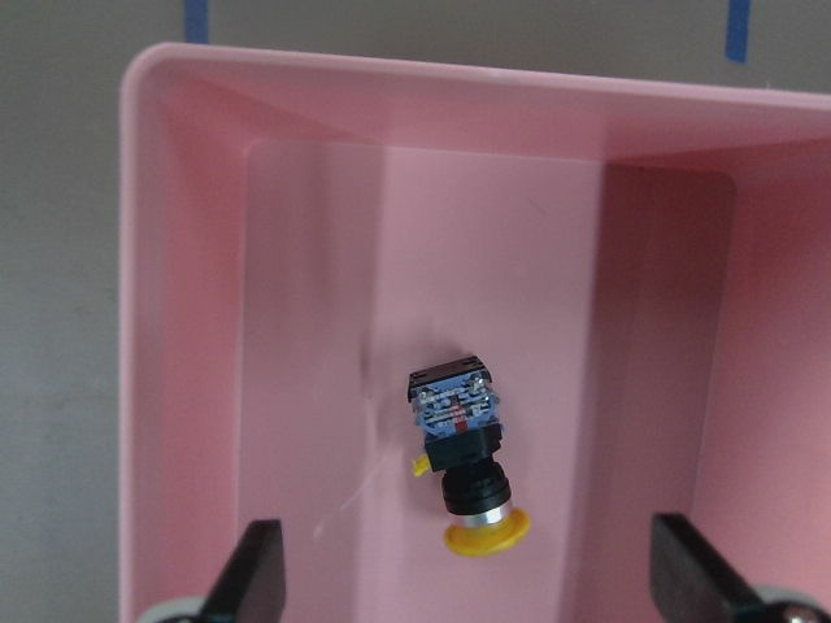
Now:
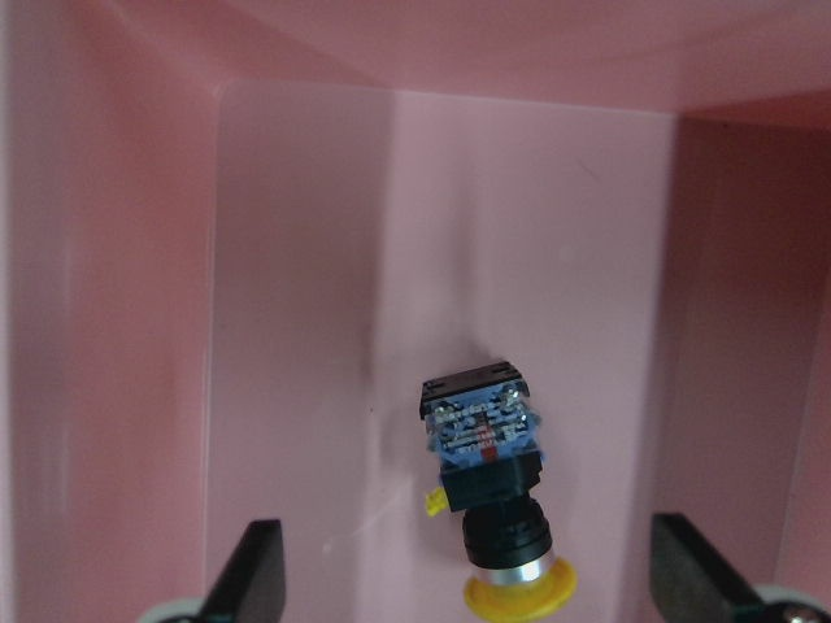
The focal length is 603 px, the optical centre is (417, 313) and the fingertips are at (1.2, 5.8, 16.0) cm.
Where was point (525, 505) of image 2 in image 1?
[489, 465]
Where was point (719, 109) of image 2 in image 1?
[636, 158]
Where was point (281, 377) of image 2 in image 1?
[297, 373]
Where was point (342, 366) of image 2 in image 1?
[345, 363]
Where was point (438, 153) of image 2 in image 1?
[419, 194]
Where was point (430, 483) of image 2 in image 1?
[416, 450]
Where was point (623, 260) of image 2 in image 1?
[564, 275]
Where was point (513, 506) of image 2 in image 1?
[480, 466]
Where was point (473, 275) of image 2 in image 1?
[447, 289]
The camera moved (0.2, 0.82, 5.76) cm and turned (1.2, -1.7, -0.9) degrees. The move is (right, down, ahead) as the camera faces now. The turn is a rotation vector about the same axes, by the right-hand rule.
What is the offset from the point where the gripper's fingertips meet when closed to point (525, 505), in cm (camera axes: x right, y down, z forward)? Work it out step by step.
Same point in image 1: (489, 465)
Lens distortion: small
Without the rotation = (489, 465) rotated by (-1.2, 1.7, 0.9) degrees = (505, 480)
Parallax in y = 480 - 505 = -25 px
Pixels from centre = 480 - 313 = 167 px
Depth = (focal length * move down - pixels from centre * move ahead) / parallax = (603 * 0.82 - 167 * 5.76) / (-25) = (494.46 - 961.92) / (-25) = -467.46 / (-25) = 18.7 cm
Right of the camera = (x - centre x) * depth / focal length = (525 - 417) * 18.7 / 603 = 3.3 cm
Down from the camera = (y - centre y) * depth / focal length = (505 - 313) * 18.7 / 603 = 6.0 cm
From the fingertips = (right, down, depth) - fingertips = (3.3, 6.0, 18.7) - (1.2, 5.8, 16.0) = (2.1, 0.2, 2.7) cm
Between the fingers? no
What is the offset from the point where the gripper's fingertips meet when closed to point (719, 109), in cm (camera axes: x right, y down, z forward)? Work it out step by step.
Same point in image 1: (636, 158)
Lens distortion: small
Without the rotation = (636, 158) rotated by (-1.2, 1.7, 0.9) degrees = (658, 173)
Parallax in y = 173 - 109 = 64 px
Pixels from centre = 173 - 313 = -140 px
Depth = (focal length * move down - pixels from centre * move ahead) / parallax = (603 * 0.82 - (-140) * 5.76) / 64 = (494.46 - (-806.4)) / 64 = 1300.86 / 64 = 20.3 cm
Right of the camera = (x - centre x) * depth / focal length = (719 - 417) * 20.3 / 603 = 10.2 cm
Down from the camera = (y - centre y) * depth / focal length = (109 - 313) * 20.3 / 603 = -6.9 cm
From the fingertips = (right, down, depth) - fingertips = (10.2, -6.9, 20.3) - (1.2, 5.8, 16.0) = (9.0, -12.7, 4.3) cm
Between the fingers? no
